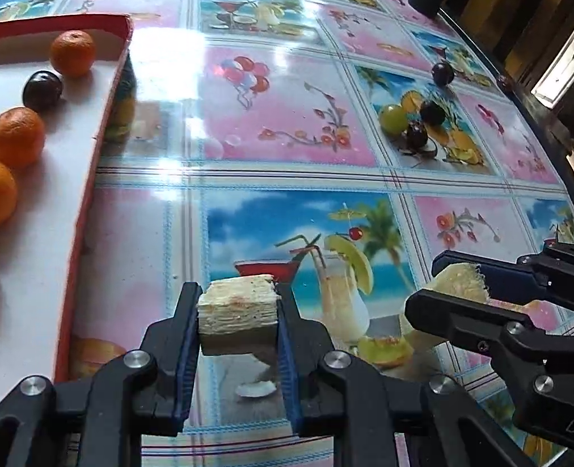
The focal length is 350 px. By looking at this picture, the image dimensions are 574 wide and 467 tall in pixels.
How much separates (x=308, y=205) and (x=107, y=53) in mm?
197

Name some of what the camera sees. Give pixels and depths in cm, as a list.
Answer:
- glossy patterned tabletop (150, 228): 17.5 cm
- red-rimmed white tray (82, 216): 14.1 cm
- pale fruit chunk (238, 316): 10.5 cm
- glossy cocktail-print tabletop (269, 137): 23.1 cm

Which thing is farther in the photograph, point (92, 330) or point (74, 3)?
point (74, 3)

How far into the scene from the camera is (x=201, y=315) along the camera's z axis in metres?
0.103

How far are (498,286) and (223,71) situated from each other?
24.1 cm

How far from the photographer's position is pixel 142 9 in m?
0.277

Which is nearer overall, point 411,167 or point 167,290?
point 167,290

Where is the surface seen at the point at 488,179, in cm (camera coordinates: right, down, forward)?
(19.0, -4.5, 28.7)

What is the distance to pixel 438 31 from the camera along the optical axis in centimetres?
46.0

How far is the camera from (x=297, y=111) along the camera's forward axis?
252 mm

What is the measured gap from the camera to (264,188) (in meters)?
0.209

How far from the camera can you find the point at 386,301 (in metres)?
0.196

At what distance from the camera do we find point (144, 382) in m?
0.074

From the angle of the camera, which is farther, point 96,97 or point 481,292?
point 96,97

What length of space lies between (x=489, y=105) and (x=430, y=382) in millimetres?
418

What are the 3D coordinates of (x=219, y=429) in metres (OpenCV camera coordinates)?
(-0.027, 0.088, 0.137)

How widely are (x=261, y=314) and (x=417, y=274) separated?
0.457ft

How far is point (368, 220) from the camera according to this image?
22.0 centimetres
